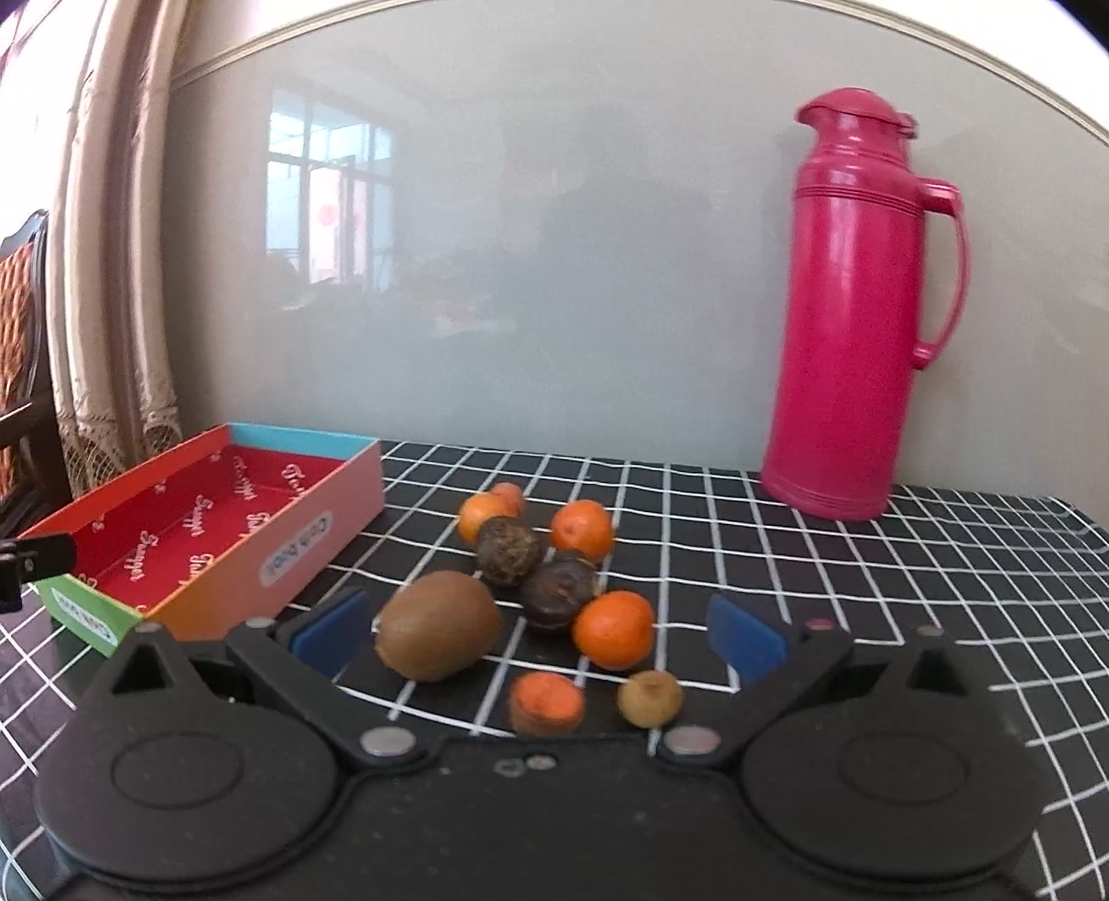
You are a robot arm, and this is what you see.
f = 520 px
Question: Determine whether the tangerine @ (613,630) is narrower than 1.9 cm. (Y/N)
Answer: N

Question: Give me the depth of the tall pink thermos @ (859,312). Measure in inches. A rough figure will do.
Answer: Maybe 14 in.

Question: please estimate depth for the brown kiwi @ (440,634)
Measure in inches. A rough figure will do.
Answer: Roughly 9 in.

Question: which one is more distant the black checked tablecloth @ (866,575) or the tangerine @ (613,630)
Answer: the black checked tablecloth

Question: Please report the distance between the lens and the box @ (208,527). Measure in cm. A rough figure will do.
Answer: The box @ (208,527) sits about 35 cm away.

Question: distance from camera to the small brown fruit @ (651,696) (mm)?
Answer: Roughly 203 mm.

